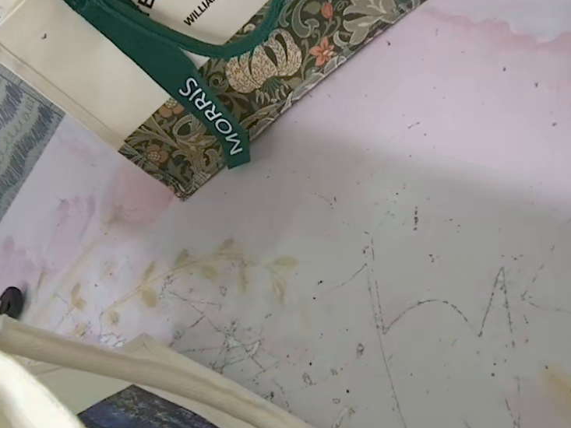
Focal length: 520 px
<question>For this image, determine the depth of the spot at pixel (x=217, y=64). In centimetres, please.</question>
<answer>50.3</answer>
<question>For this image, determine the depth of the spot at pixel (x=248, y=338). In centimetres, please.</question>
<answer>47.7</answer>
<question>For this image, determine the depth of the spot at pixel (x=422, y=40). In centimetres, please.</question>
<answer>49.5</answer>
<question>For this image, determine the depth of the spot at pixel (x=214, y=338). In centimetres, please.</question>
<answer>49.6</answer>
<question>For this image, determine the depth of the spot at pixel (x=173, y=114). In centimetres, please.</question>
<answer>51.8</answer>
